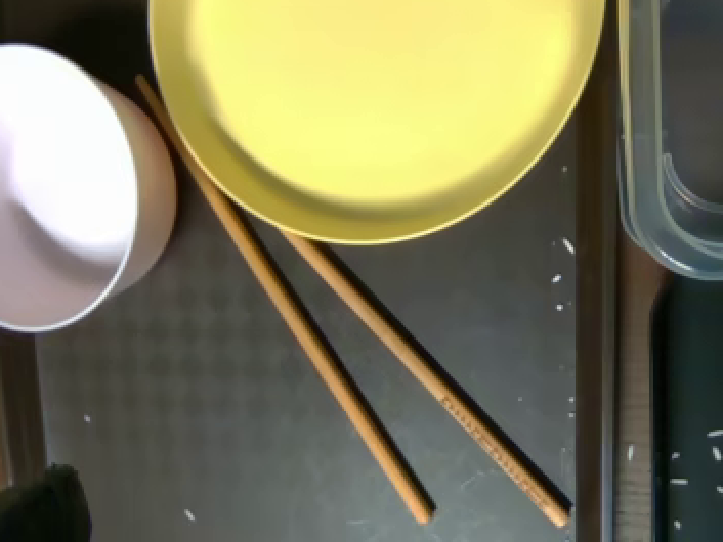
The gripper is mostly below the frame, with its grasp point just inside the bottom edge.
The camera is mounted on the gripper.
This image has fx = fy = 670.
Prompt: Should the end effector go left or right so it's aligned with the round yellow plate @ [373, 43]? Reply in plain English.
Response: Hmm, left.

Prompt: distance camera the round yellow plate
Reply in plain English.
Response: Its depth is about 27.6 cm.

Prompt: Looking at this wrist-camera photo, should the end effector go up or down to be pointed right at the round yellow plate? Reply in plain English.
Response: Up.

